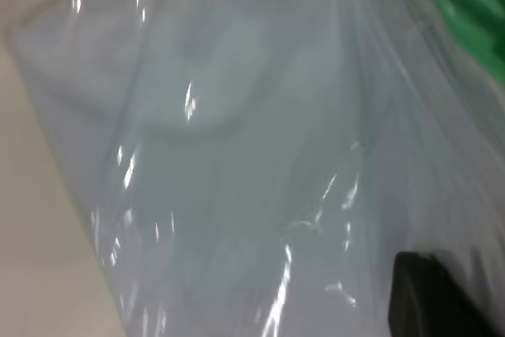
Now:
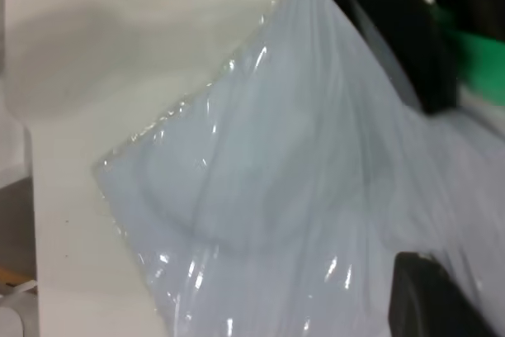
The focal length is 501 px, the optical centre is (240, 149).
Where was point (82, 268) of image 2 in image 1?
[16, 237]
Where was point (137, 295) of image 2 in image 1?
[85, 261]
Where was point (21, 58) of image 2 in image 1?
out of view
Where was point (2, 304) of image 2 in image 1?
out of view
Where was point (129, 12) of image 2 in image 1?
out of view
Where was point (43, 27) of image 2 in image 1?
out of view
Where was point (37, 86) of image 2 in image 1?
out of view
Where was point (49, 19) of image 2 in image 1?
out of view
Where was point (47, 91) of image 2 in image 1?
out of view
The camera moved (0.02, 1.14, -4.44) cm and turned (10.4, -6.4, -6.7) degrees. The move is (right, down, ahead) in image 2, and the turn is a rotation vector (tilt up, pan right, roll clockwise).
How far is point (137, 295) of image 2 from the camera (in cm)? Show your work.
Match in image 1: (85, 261)
Lens distortion: small
With the camera's turn undone = (85, 261) rotated by (-10.4, 6.4, 6.7) degrees = (120, 340)
Shift in y = 340 - 295 = 45 px
Pixels from centre = 340 - 149 = 191 px
Depth = (focal length * move down - pixels from centre * move ahead) / shift = (501 * 1.14 - 191 * (-4.44)) / 45 = (571.14 - (-848.04)) / 45 = 1419.18 / 45 = 31.5 cm
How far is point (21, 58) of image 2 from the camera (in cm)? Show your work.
Match in image 1: out of view, so can't triangulate
Depth by eye ~ 46.5 cm
